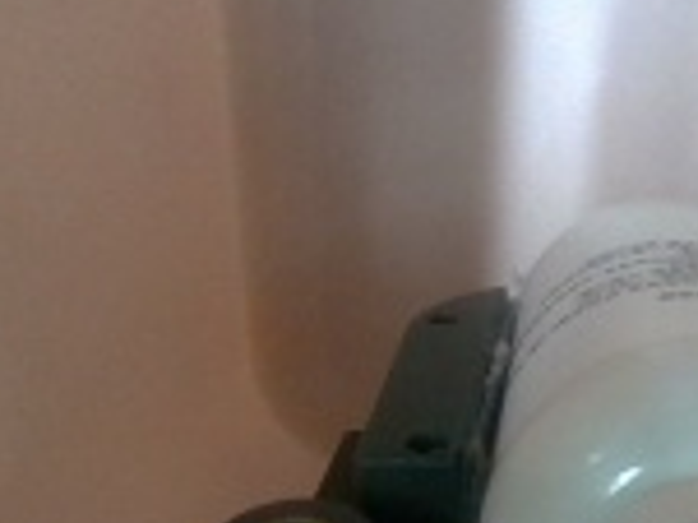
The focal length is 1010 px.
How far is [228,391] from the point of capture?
6.09 inches

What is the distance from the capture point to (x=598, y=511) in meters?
0.069

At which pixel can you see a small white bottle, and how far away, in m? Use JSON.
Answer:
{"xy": [695, 474], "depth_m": 0.068}

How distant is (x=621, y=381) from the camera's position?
72mm

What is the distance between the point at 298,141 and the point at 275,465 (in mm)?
51

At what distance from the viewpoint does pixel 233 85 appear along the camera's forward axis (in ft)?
0.457

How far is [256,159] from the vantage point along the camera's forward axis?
14.3 cm

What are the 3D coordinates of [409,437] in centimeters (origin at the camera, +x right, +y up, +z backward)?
(0.5, -1.4, -8.1)

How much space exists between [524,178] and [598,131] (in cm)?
1.2

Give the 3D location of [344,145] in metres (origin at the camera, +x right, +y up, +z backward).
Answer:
(0.000, 0.015, -0.139)

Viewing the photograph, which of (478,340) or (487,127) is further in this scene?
(487,127)

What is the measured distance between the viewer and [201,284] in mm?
148

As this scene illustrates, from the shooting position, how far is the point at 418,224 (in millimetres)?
141

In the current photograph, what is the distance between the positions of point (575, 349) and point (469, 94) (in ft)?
0.200

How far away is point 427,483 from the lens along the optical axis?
3.04 inches

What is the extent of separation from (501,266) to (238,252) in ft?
0.123
